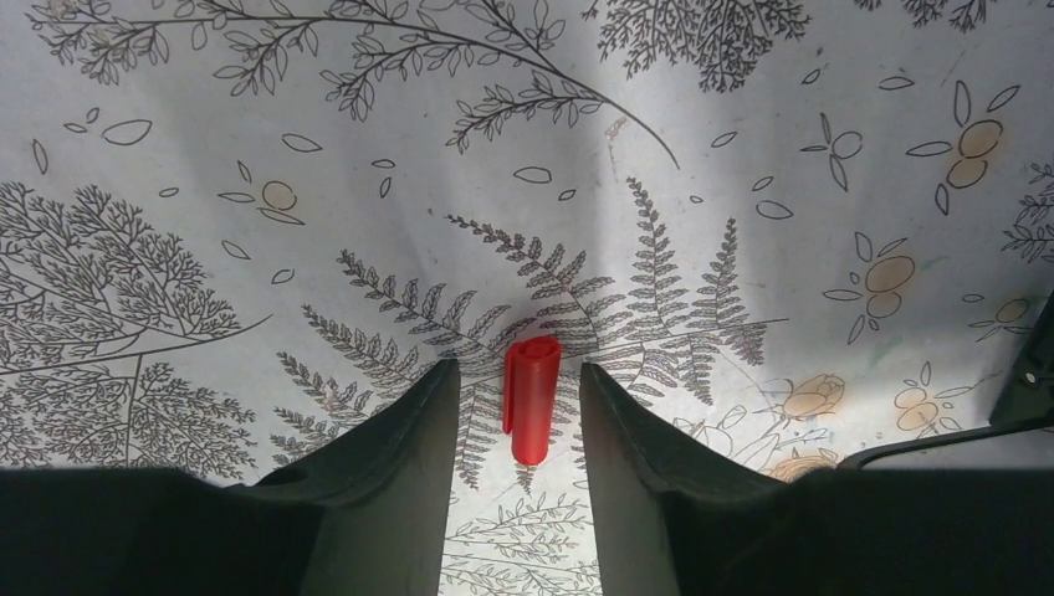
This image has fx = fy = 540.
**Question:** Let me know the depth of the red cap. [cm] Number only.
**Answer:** 14.1

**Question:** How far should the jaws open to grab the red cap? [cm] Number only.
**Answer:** 1.4

